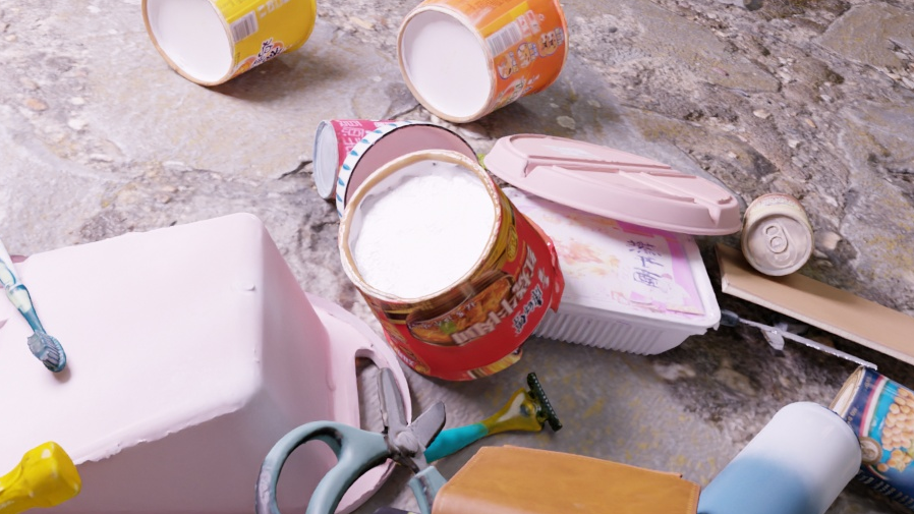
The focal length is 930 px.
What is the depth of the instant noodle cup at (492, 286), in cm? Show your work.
Opposite edges: (363, 180), (521, 354)
True size across the view ≈ 15.6 cm
Size in pixels = sqrt((521 - 363)^2 + (354 - 180)^2) = 235 px
Distance = focal length * true size / size in pixels = 930 * 15.6 / 235 = 61.7 cm
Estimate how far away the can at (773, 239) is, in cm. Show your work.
Opposite edges: (777, 193), (777, 276)
True size across the view ≈ 7.3 cm
Size in pixels = 276 - 193 = 83 px
Distance = focal length * true size / size in pixels = 930 * 7.3 / 83 = 81.8 cm
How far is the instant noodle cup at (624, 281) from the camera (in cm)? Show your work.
Opposite edges: (503, 189), (716, 326)
True size across the view ≈ 20.0 cm
Size in pixels = sqrt((716 - 503)^2 + (326 - 189)^2) = 253 px
Distance = focal length * true size / size in pixels = 930 * 20.0 / 253 = 73.5 cm
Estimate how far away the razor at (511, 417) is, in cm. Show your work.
Opposite edges: (427, 462), (547, 399)
True size across the view ≈ 8.8 cm
Size in pixels = sqrt((547 - 427)^2 + (462 - 399)^2) = 136 px
Distance = focal length * true size / size in pixels = 930 * 8.8 / 136 = 60.2 cm
